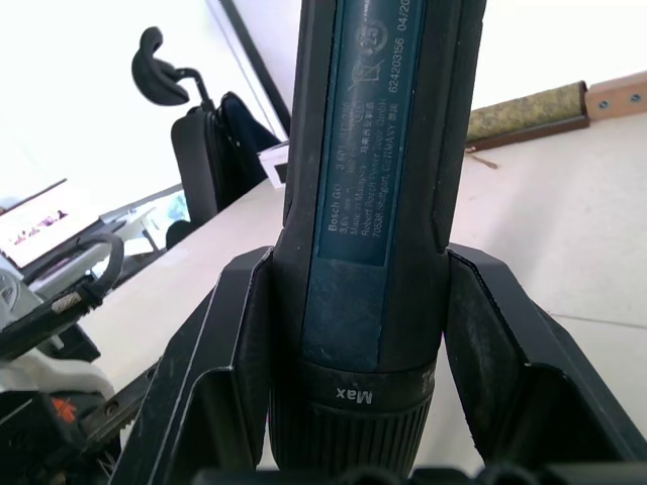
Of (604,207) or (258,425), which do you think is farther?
(604,207)

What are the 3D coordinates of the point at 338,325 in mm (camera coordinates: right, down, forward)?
(3, 16, 76)

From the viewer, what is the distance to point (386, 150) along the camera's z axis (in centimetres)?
7.0

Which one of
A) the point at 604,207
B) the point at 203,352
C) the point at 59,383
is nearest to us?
the point at 203,352

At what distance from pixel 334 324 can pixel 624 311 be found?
0.250 metres

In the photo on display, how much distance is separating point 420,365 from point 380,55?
58mm

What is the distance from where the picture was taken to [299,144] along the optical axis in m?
0.076

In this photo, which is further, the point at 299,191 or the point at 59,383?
the point at 59,383

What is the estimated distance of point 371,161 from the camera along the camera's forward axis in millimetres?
71

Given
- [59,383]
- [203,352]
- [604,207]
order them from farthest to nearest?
[604,207] > [59,383] > [203,352]

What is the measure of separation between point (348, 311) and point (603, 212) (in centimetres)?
35.1

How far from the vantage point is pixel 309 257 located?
0.249ft

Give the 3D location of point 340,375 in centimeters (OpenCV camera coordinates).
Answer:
(0.3, 2.6, 7.7)

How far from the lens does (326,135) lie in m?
0.073

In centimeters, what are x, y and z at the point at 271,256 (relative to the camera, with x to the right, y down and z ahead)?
(-1.1, 0.3, 8.4)

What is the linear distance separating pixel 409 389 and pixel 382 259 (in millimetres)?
27

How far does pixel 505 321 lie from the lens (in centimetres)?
6.3

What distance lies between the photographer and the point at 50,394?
0.501ft

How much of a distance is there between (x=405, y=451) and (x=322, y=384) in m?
0.025

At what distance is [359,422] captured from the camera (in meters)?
0.078

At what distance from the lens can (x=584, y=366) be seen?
59 mm

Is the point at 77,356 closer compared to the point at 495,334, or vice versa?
the point at 495,334
